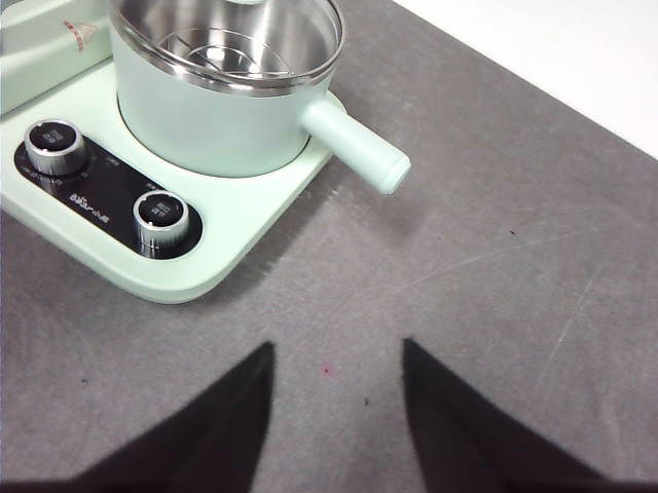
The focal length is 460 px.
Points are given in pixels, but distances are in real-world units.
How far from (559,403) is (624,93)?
45.2 cm

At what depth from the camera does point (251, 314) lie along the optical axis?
35.5 cm

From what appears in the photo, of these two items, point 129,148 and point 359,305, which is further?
point 359,305

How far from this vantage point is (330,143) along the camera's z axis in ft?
1.08

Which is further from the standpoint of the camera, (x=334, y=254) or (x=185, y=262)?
(x=334, y=254)

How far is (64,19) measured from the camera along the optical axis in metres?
0.33

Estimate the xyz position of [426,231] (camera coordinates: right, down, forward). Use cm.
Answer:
(8.7, -1.3, 45.5)

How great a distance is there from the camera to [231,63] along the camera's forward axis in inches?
14.75

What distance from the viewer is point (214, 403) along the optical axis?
8.8cm

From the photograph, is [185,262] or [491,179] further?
[491,179]

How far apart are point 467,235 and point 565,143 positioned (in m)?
0.25

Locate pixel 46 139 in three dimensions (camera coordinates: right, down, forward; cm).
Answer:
(-18.4, -6.7, 29.6)

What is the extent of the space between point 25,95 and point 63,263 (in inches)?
4.69

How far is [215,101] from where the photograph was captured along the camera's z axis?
28.6 cm

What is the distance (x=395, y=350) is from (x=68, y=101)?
31.1 centimetres

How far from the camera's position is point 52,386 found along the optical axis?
0.953 feet

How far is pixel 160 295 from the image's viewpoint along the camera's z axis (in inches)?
11.52
